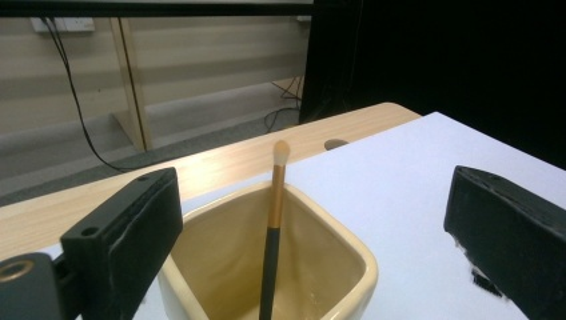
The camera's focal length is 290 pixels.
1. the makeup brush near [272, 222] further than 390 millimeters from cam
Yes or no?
no
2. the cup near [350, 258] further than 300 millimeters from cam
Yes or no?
no
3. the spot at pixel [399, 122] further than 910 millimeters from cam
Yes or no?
no
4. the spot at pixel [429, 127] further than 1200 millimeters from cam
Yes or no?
no
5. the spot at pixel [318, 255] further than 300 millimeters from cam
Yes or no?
no
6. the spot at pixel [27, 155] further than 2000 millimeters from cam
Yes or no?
no
